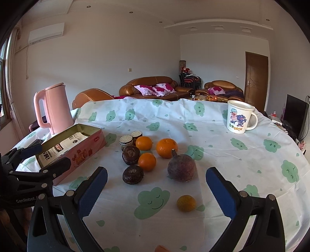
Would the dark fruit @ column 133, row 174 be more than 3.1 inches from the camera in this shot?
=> yep
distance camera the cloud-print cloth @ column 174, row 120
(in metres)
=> ~0.443 metres
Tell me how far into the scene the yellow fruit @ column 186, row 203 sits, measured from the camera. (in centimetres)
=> ~14.1 centimetres
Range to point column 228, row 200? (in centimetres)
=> ~6.0 centimetres
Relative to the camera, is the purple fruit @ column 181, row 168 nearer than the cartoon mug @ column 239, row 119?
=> yep
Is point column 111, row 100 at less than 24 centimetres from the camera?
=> nope
